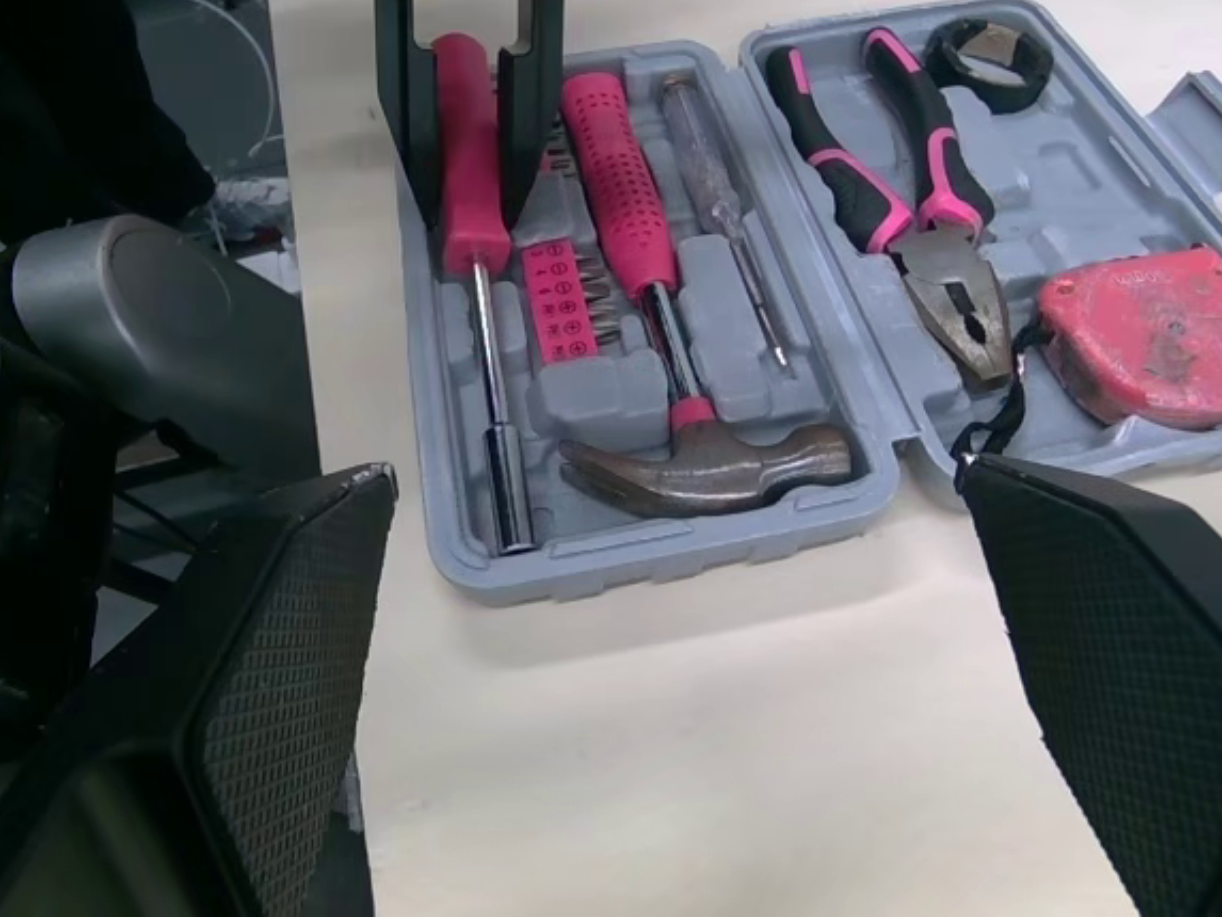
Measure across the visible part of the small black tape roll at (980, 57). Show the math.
True span ≈ 4.5 cm
Edges: (932, 34), (1043, 88)
Apparent span = √((1043 − 932)² + (88 − 34)²) = 123 px
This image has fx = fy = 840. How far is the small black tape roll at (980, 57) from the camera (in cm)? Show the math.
Distance = focal length × true span / apparent span = 840 × 4.5 / 123 = 30.7 cm
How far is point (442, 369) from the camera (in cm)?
24.1
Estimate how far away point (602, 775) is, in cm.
19.1
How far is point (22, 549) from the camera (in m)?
0.26
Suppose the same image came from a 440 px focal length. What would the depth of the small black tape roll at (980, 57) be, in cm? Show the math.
Distance = focal length × true span / apparent span = 440 × 4.5 / 123 = 16.1 cm
